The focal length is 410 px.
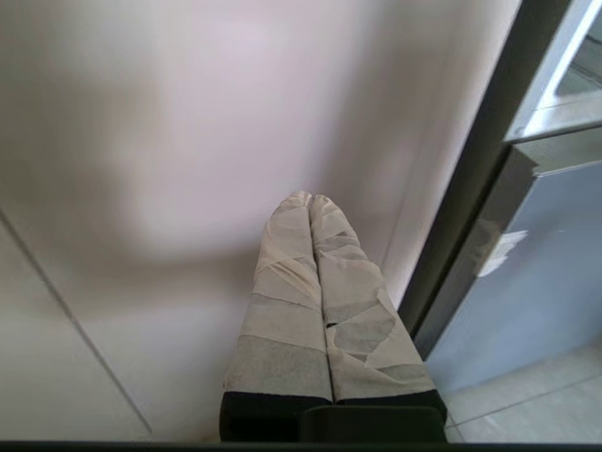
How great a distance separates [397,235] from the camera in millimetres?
627

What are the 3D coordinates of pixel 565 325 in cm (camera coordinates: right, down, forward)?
(62.4, 23.6, 100.5)

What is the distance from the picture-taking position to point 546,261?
66.3cm

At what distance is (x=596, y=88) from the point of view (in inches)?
20.35

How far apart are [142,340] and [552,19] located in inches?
25.38

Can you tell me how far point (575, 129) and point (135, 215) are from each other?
0.55m

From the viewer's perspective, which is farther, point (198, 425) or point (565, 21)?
point (198, 425)

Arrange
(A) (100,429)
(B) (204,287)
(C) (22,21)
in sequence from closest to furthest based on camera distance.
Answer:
(C) (22,21) < (B) (204,287) < (A) (100,429)

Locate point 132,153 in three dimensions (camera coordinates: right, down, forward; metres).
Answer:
(-0.160, -0.069, 0.374)

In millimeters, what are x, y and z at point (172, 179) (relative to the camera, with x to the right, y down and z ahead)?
(-134, -49, 412)

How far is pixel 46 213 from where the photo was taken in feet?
1.27

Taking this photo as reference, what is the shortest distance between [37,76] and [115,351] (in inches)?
17.03

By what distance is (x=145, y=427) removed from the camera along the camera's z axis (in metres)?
0.83

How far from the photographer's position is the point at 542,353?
1.15m

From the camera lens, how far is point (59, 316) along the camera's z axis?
0.50 metres

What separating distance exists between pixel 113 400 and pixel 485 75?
2.485 feet

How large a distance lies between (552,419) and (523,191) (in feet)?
2.96

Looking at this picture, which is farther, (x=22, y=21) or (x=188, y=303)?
(x=188, y=303)

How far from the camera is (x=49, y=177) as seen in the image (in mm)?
360

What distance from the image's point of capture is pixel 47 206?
38.1 cm

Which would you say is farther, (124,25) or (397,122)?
(397,122)

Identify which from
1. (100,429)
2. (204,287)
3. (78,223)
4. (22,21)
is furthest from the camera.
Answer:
(100,429)

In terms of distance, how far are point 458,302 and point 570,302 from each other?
0.36m
